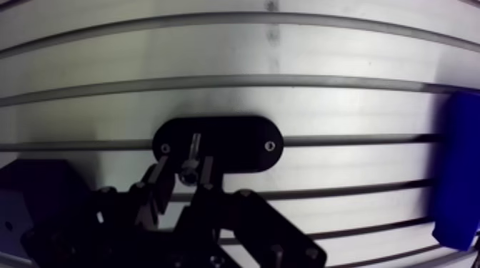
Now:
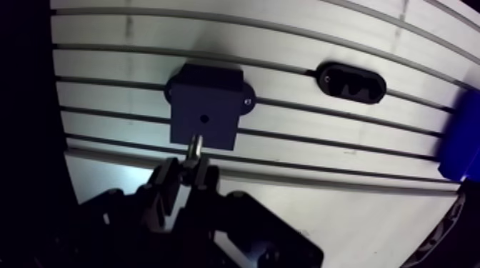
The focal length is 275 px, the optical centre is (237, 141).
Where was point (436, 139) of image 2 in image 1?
[420, 191]
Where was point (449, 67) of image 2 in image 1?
[403, 66]
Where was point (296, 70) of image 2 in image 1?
[130, 145]
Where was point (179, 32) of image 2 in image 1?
[5, 124]
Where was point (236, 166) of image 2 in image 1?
out of view
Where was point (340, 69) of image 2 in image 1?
[182, 128]
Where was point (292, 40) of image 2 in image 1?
[106, 104]
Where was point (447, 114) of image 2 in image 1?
[425, 147]
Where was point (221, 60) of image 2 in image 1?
[46, 151]
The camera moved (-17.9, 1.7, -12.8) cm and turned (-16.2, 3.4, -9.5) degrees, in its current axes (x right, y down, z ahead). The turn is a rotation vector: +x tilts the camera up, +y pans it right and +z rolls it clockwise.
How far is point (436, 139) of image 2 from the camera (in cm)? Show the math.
In image 1: (420, 191)
Lens distortion: too large to triangulate
Depth ≈ 39.2 cm
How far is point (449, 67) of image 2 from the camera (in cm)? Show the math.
In image 1: (403, 66)
Lens distortion: too large to triangulate
Depth ≈ 31.7 cm
